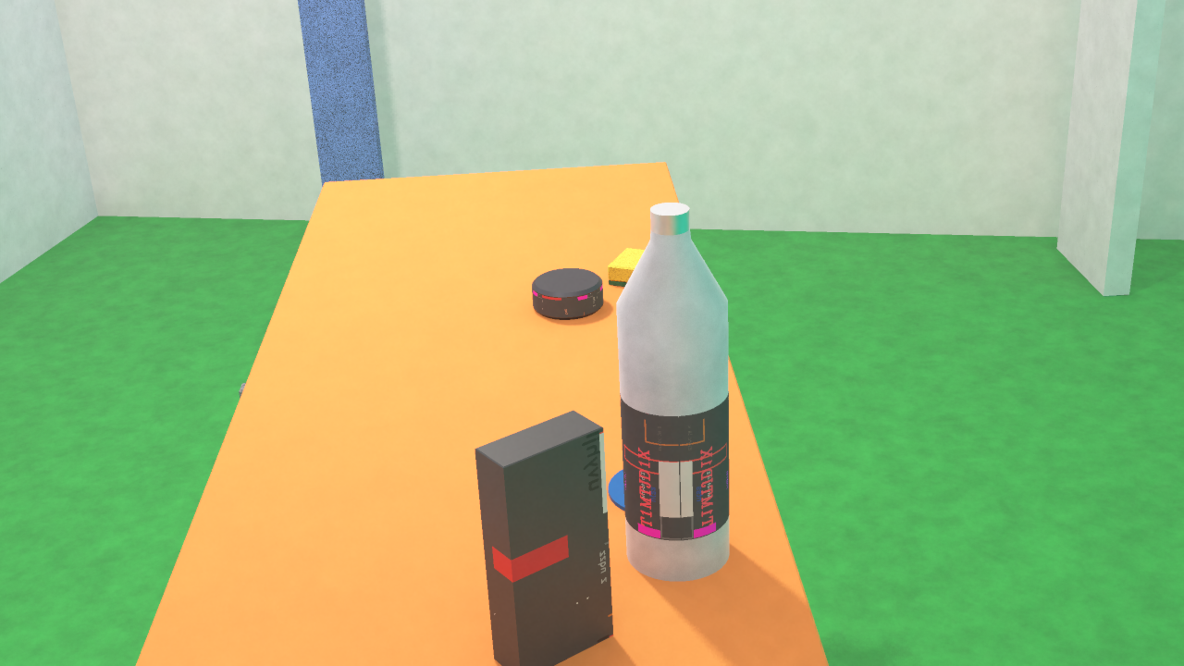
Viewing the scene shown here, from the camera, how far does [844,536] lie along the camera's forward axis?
2.891m

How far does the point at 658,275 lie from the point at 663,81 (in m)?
3.397

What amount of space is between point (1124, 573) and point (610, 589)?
77.17 inches

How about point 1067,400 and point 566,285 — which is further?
point 1067,400

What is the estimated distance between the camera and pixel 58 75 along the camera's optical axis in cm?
468.7

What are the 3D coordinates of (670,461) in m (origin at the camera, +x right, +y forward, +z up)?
(0.062, 1.113, -0.102)

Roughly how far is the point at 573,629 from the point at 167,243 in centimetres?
389.8

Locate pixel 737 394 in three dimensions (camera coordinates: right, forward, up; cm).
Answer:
(15.2, 146.1, -6.4)

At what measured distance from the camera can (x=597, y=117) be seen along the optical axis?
4.469m

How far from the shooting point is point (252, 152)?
4745 mm

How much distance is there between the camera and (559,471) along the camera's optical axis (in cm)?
100.7

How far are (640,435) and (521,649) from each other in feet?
0.637

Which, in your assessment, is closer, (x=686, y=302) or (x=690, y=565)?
(x=686, y=302)

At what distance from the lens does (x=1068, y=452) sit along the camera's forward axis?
10.354ft

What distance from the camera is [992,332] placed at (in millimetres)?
3748

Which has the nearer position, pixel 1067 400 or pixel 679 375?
pixel 679 375

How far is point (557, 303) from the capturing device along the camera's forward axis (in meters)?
1.643
